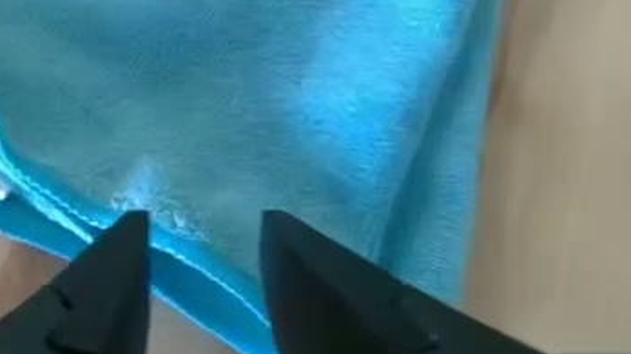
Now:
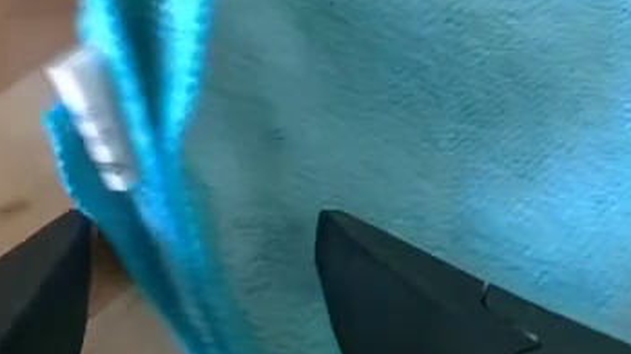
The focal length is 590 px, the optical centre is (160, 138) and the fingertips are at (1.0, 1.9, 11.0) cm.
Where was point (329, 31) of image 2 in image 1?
[114, 49]
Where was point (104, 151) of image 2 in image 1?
out of view
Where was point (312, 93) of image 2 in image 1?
[119, 88]
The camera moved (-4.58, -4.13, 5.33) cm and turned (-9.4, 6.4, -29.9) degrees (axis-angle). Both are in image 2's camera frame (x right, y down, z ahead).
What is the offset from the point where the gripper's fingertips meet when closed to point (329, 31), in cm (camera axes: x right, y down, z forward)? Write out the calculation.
Match in image 1: (114, 49)
Lens distortion: small
With the camera's turn undone = (114, 49) rotated by (9.4, -6.4, 29.9) degrees = (126, -80)
Shift in x = 126 - 329 = -203 px
Pixels from centre = 126 - 160 = -34 px
Depth = (focal length * move right - pixels from centre * move ahead) / shift = (590 * (-4.58) - (-34) * 5.33) / (-203) = (-2702.2 - (-181.22)) / (-203) = -2520.98 / (-203) = 12.4 cm
Right of the camera = (x - centre x) * depth / focal length = (329 - 160) * 12.4 / 590 = 3.6 cm
Down from the camera = (y - centre y) * depth / focal length = (31 - 138) * 12.4 / 590 = -2.2 cm
From the fingertips = (right, down, depth) - fingertips = (3.6, -2.2, 12.4) - (1.0, 1.9, 11.0) = (2.6, -4.1, 1.4) cm
Would closing now pinch that exact spot? no
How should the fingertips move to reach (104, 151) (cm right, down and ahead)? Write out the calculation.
Match in image 1: out of view, so can't triangulate
Estimated depth ≈ 9.9 cm
Right of the camera = (x - centre x) * depth / focal length = (104 - 160) * 9.9 / 590 = -0.9 cm
Down from the camera = (y - centre y) * depth / focal length = (151 - 138) * 9.9 / 590 = 0.2 cm
From the fingertips = (right, down, depth) - fingertips = (-0.9, 0.2, 9.9) - (1.0, 1.9, 11.0) = (-1.9, -1.7, -1.1) cm
Would closing now pinch that exact spot? no
